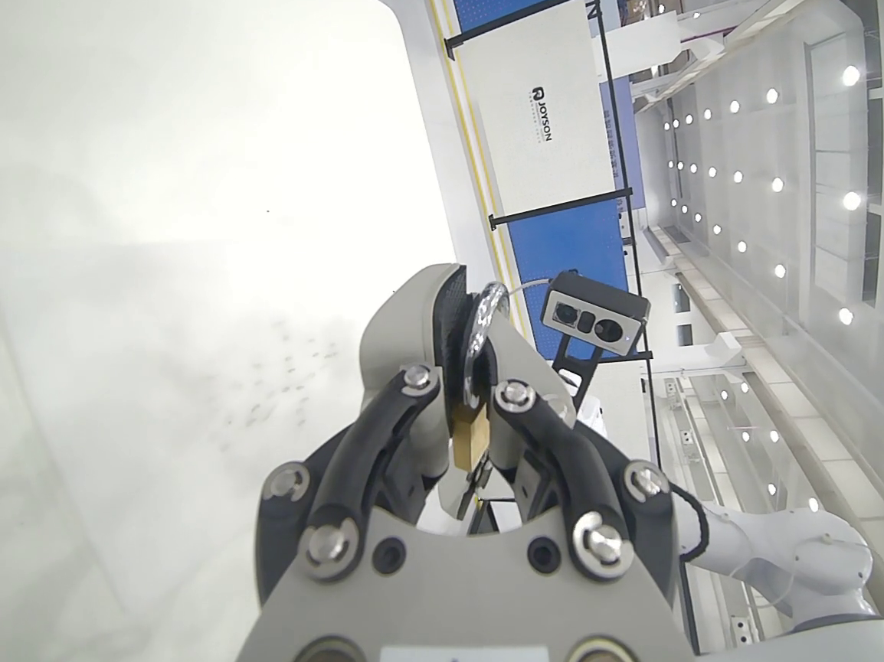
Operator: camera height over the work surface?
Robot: 0.254 meters
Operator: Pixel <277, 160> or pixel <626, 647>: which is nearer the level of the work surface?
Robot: Pixel <277, 160>
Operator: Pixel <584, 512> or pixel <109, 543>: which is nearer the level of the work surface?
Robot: Pixel <109, 543>
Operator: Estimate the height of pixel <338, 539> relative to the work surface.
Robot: 0.209 meters
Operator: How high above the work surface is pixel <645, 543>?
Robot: 0.257 meters
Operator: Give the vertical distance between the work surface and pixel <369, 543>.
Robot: 0.212 meters
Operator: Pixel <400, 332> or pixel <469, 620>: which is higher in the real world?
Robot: Pixel <469, 620>
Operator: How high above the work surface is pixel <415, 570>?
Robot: 0.221 meters
